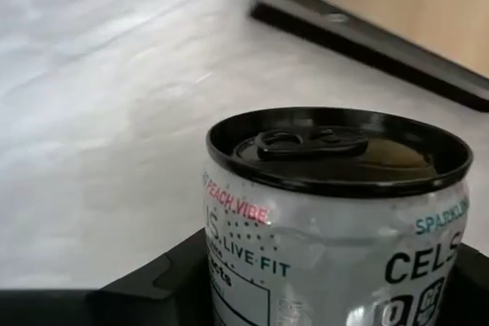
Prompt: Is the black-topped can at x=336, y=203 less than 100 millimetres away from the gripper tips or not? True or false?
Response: True

